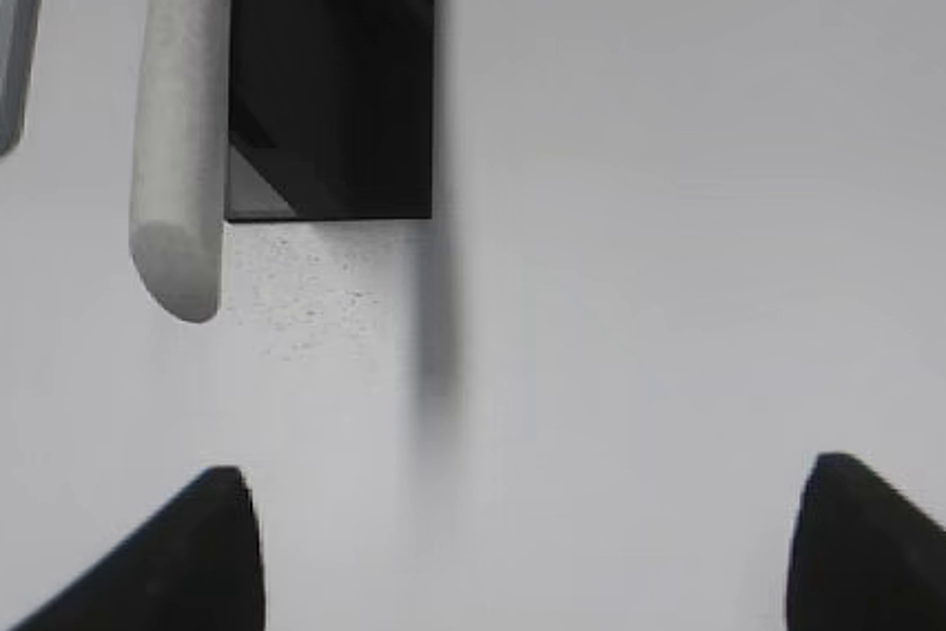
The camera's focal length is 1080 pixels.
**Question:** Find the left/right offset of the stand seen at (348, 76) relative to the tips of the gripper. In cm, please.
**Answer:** 6.0 centimeters to the left or so.

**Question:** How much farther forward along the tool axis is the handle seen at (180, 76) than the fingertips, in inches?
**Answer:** 6.6 inches or so.

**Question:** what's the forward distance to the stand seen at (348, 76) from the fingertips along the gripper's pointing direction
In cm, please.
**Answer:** The stand seen at (348, 76) is 29.8 centimeters ahead.

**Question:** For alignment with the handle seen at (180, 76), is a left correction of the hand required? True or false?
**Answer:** True.

